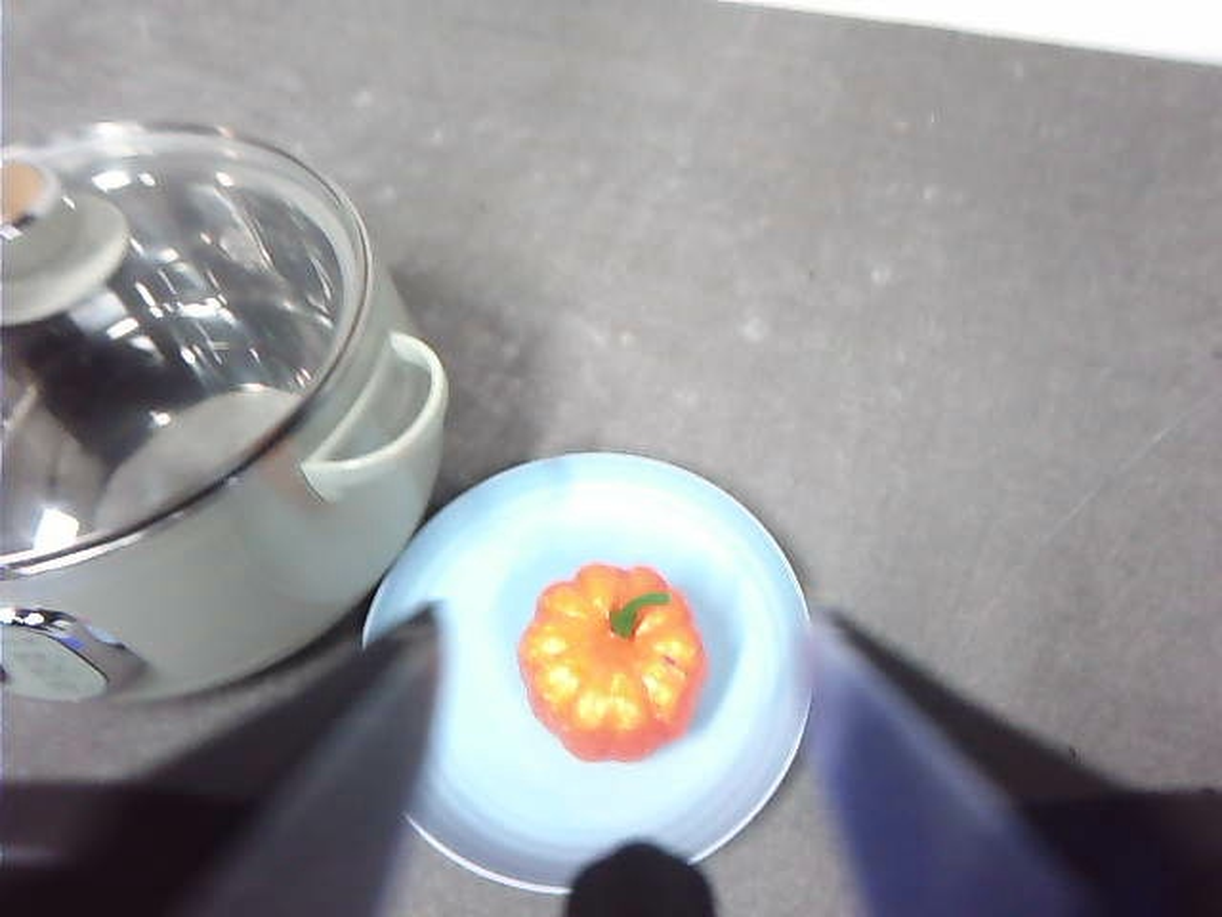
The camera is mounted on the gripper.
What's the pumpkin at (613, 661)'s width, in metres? It's about 0.073 m across.
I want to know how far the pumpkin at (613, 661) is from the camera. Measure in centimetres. Close to 33.9 cm.
